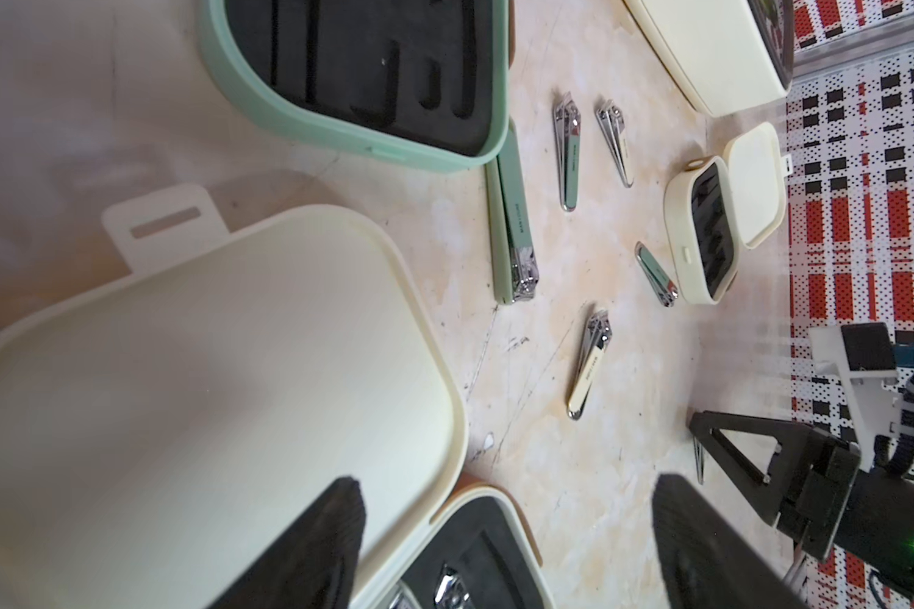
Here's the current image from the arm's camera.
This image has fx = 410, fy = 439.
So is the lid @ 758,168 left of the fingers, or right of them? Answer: Right.
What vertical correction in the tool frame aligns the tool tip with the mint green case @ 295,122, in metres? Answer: 0.069 meters up.
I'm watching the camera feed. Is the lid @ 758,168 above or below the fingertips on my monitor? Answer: Above.
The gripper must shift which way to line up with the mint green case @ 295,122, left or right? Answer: Left.
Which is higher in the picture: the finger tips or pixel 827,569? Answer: The finger tips.
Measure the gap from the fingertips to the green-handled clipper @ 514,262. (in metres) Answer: Around 0.107 meters.
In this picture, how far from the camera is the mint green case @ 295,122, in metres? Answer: Around 0.118 meters.
